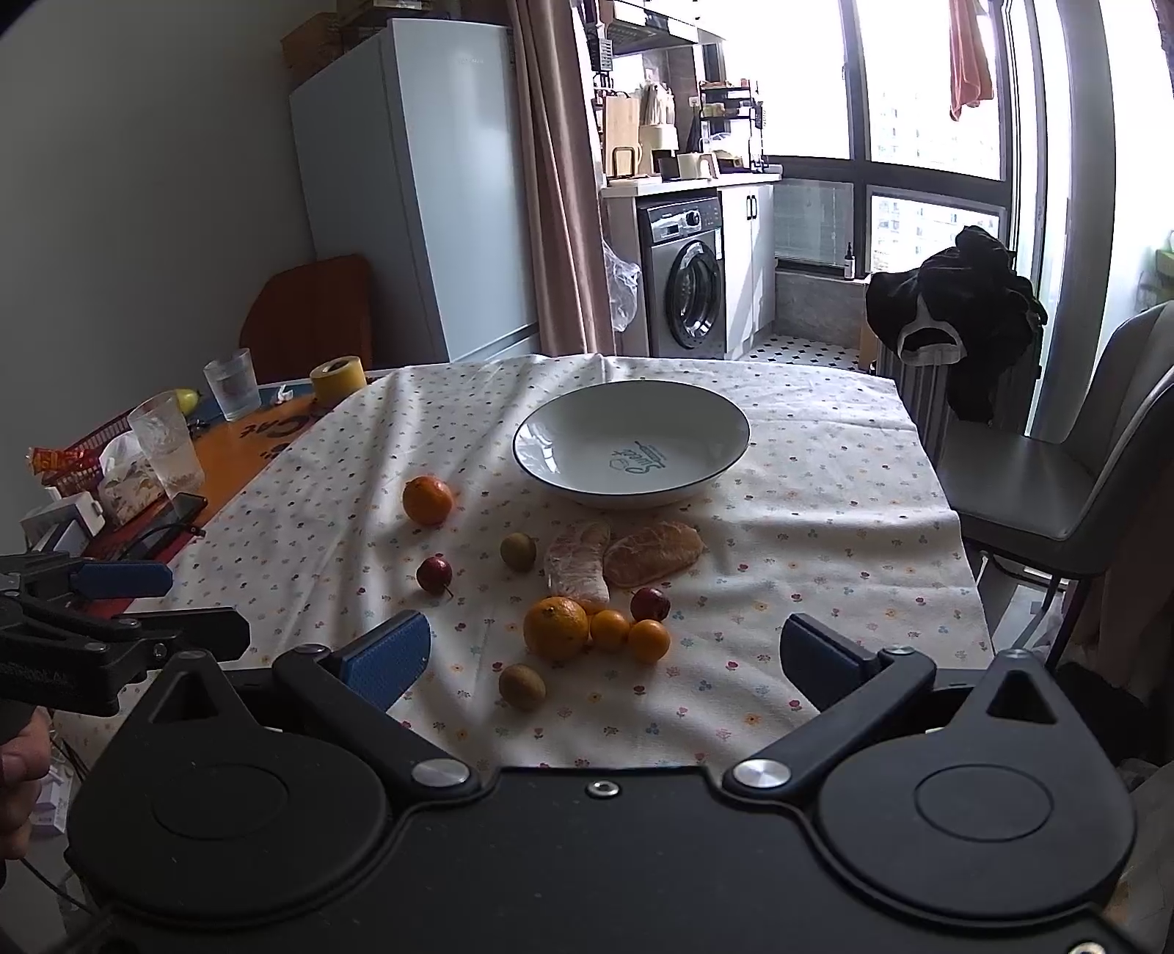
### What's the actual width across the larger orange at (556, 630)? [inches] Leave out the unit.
1.5

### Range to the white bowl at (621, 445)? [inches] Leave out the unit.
20.6

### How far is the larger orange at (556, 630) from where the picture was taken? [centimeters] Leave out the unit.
30.9

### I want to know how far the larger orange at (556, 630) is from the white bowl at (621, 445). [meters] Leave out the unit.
0.249

